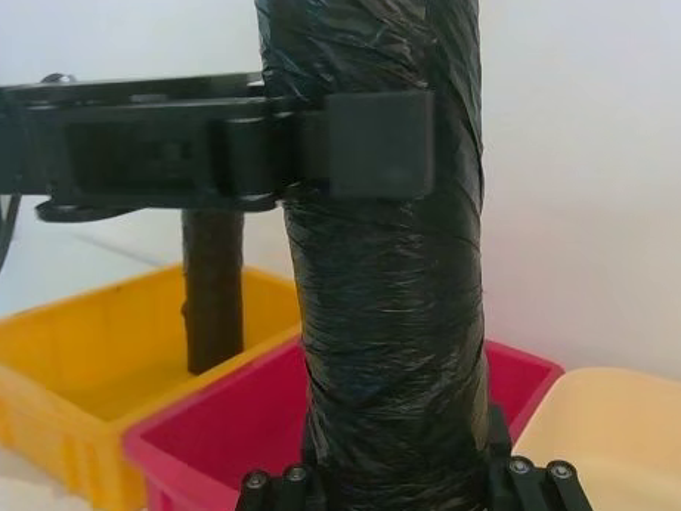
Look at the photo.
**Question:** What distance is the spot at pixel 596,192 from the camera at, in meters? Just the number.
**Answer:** 0.406

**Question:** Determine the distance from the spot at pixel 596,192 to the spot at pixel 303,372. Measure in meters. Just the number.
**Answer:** 0.245

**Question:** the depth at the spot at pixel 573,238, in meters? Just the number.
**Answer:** 0.423

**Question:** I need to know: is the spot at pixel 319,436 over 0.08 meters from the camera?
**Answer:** Yes.

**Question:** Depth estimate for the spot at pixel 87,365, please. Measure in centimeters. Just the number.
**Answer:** 46.8

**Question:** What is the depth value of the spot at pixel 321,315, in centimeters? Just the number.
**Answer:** 13.2

